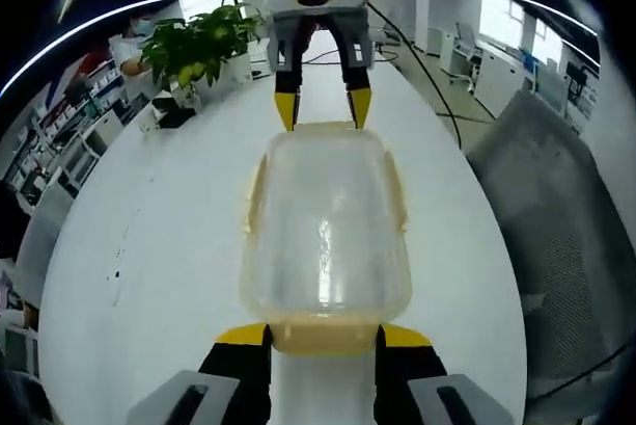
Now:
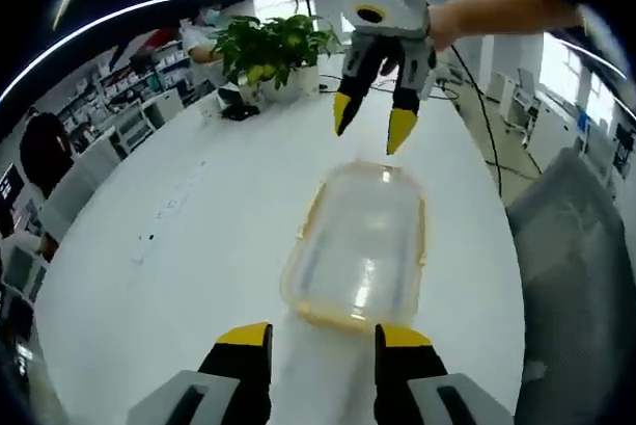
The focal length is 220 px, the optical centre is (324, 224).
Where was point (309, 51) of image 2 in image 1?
[238, 40]
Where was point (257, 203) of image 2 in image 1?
[211, 206]
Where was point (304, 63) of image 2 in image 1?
[234, 53]
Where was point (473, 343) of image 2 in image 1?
[466, 298]
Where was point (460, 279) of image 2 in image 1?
[436, 236]
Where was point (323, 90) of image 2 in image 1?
[256, 77]
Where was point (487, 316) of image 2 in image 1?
[473, 268]
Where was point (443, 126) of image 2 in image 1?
[387, 87]
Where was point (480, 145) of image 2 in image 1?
[429, 100]
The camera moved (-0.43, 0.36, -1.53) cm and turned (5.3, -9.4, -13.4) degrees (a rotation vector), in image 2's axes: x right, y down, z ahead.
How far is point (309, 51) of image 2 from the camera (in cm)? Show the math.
In image 1: (238, 40)
Lens distortion: too large to triangulate
Depth ≈ 49.7 cm
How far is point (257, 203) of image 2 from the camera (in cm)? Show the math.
In image 1: (211, 206)
Lens distortion: too large to triangulate
Depth ≈ 32.8 cm
